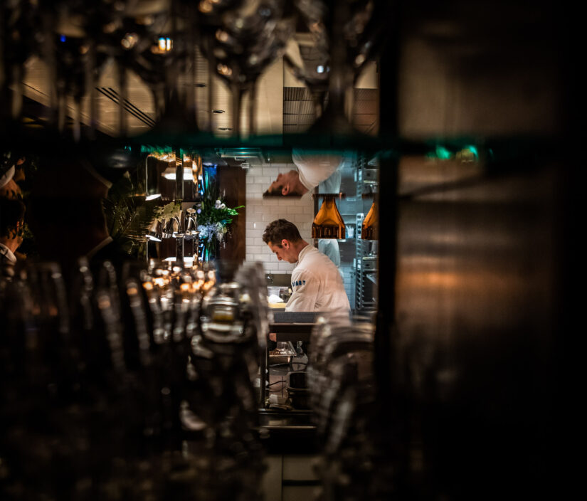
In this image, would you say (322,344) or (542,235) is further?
(322,344)

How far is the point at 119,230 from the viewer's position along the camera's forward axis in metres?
3.71

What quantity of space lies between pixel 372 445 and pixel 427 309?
0.49 meters

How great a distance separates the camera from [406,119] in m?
1.19

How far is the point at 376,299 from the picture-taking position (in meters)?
1.35

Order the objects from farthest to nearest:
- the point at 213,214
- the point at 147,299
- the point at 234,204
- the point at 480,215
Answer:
the point at 234,204, the point at 213,214, the point at 147,299, the point at 480,215

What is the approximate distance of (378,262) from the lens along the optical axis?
1.32m

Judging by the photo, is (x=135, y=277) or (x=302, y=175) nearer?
(x=135, y=277)

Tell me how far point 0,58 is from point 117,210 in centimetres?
296

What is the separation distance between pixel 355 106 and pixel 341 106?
4064mm

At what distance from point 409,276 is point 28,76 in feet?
10.3

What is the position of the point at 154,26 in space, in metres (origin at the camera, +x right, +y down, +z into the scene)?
(-0.22, -0.36, 0.80)

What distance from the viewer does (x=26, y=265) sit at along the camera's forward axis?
3.53 ft

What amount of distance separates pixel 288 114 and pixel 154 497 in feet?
15.7

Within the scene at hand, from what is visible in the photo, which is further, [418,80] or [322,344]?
[418,80]

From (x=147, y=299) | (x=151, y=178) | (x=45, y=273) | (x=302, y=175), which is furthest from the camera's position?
(x=151, y=178)

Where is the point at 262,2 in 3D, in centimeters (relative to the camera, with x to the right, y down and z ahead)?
(-5, -40, 80)

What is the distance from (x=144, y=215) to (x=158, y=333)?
2838mm

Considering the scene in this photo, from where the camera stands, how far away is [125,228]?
3.72 m

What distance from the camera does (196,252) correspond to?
18.5 feet

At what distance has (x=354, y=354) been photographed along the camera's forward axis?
0.82 meters

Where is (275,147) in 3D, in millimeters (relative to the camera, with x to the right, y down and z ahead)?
(-27, -153, 740)

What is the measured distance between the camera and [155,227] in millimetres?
3959
